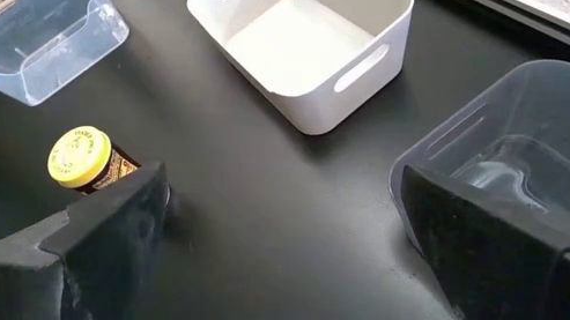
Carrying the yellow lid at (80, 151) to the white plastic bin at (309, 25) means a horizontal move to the right in the frame.
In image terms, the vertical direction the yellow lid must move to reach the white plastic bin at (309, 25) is up.
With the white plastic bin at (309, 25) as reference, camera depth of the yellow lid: closer.
